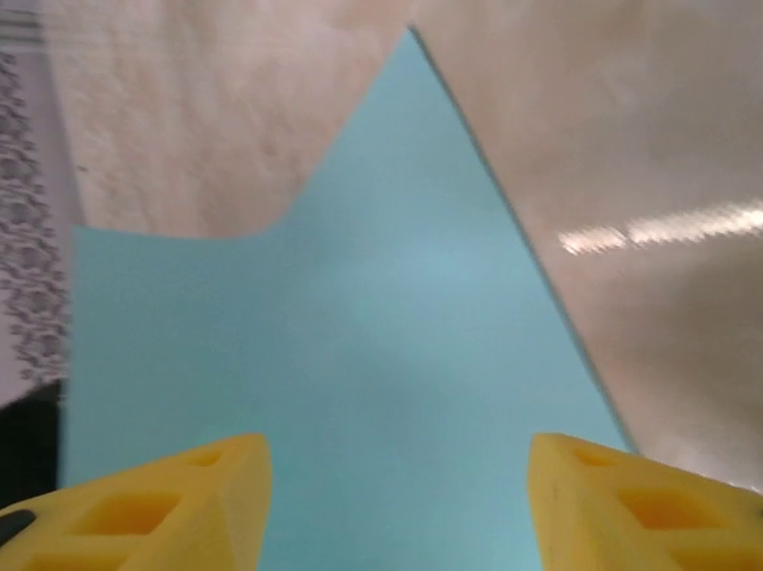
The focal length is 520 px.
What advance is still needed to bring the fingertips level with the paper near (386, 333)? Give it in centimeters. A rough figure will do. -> Roughly 8 centimeters.
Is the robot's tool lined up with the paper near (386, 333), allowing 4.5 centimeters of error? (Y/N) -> Y
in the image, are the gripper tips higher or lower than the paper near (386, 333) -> Lower.
